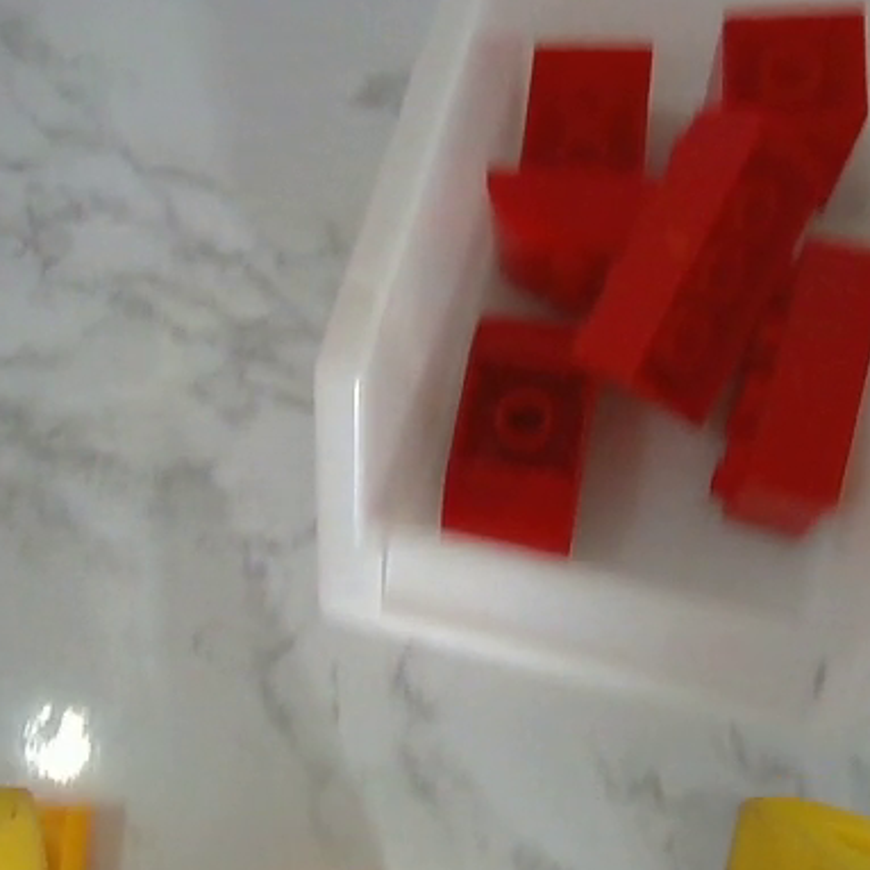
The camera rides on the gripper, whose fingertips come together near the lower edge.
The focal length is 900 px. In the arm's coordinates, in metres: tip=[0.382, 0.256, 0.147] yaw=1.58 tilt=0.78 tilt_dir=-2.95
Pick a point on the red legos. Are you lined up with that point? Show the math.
Red legos: pixel (655, 262)
Where the gripper would land if lowered vertically: (486, 822)
Error right in the image ≈ 0.046 m
Error up in the image ≈ 0.118 m
Image right, in the arm's axes = (cos(yaw), sin(yaw)) = (cos(1.58), sin(1.58)) = (-0.009, 1.000)
Image up, in the arm's axes = (-sin(yaw), cos(yaw)) = (-1.000, -0.009)
Move = error right × image right + error up × image up = 0.046 × (-0.009, 1.000) + 0.118 × (-1.000, -0.009) = (-0.118, 0.045) m
New position = tip + move = (0.382, 0.256) + (-0.118, 0.045) = (0.264, 0.301) m
Distance to move = √((-0.118)² + 0.045²) = 0.126 m
Lined up (within 0.02 m)? 0.126 ≥ 0.02, so no
